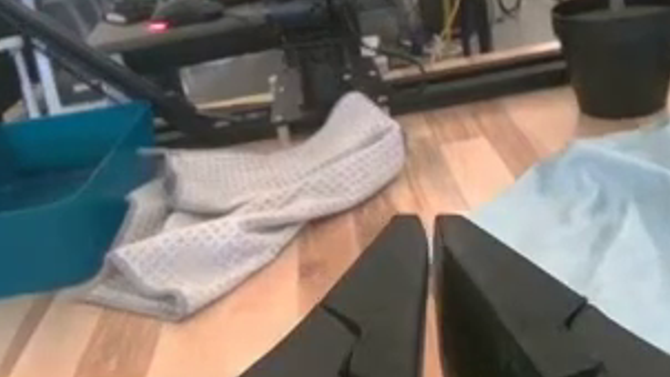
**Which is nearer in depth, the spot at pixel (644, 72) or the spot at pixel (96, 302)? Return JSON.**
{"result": "spot at pixel (96, 302)"}

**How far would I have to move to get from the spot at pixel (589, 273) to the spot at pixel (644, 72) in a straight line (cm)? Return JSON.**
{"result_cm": 26.9}

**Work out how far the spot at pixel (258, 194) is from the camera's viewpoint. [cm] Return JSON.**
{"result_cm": 58.8}

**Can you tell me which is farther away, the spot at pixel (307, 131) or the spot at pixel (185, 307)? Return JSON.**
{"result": "spot at pixel (307, 131)"}

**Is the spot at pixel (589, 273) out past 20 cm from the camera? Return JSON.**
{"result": true}

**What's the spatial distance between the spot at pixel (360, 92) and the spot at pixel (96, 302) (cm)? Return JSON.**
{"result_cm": 34.6}

